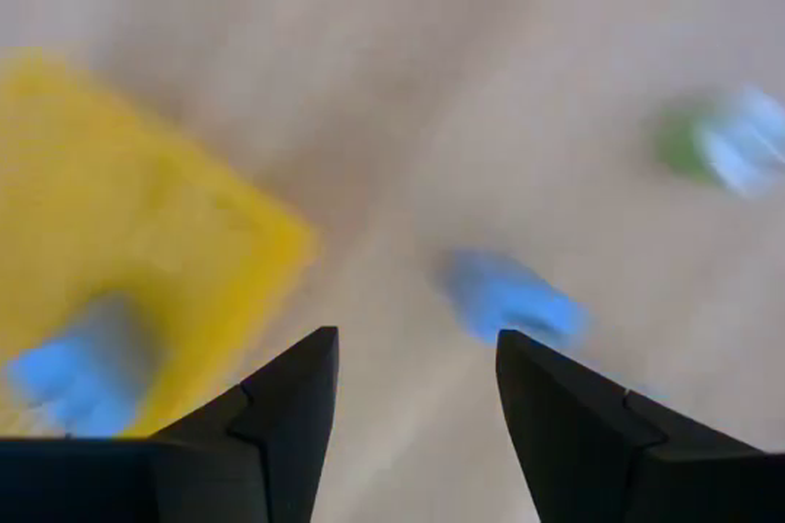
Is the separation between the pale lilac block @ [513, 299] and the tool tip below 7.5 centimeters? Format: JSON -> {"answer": false}
